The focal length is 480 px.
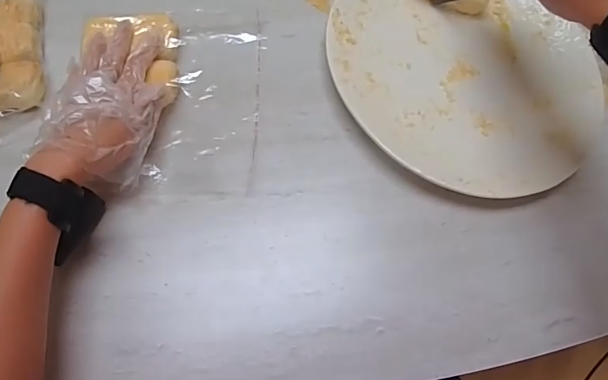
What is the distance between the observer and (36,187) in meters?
0.308

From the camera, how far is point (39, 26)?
1.484ft

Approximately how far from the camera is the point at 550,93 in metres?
0.464

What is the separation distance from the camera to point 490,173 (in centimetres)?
41.2

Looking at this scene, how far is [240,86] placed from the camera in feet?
1.477

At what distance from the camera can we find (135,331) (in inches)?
14.63

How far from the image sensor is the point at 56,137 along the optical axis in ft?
1.068

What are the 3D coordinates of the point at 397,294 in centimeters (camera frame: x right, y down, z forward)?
(7.7, 8.7, 38.6)

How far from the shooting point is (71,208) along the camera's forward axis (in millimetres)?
330

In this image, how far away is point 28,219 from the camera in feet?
0.971
